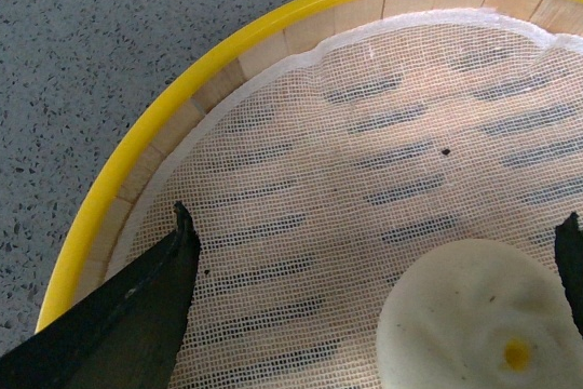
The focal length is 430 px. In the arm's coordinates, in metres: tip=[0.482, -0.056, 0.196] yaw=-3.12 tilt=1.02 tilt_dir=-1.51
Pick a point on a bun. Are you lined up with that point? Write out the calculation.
Bun: at (479, 325)
Where the gripper would land if lowered straight down: (365, 275)
Gap right in the image ≈ 0.028 m
Gap up in the image ≈ -0.018 m
Image right, in the arm's axes = (cos(yaw), sin(yaw)) = (cos(-3.12), sin(-3.12)) = (-1.000, -0.022)
Image up, in the arm's axes = (-sin(yaw), cos(yaw)) = (0.022, -1.000)
Move = gap right × image right + gap up × image up = 0.028 × (-1.000, -0.022) + (-0.018) × (0.022, -1.000) = (-0.028, 0.017) m
Goal = tip + move = (0.482, -0.056) + (-0.028, 0.017) = (0.454, -0.039) m
Length of the move = √((-0.028)² + 0.017²) = 0.033 m
Lined up (within 0.02 m)? 0.033 ≥ 0.02, so no
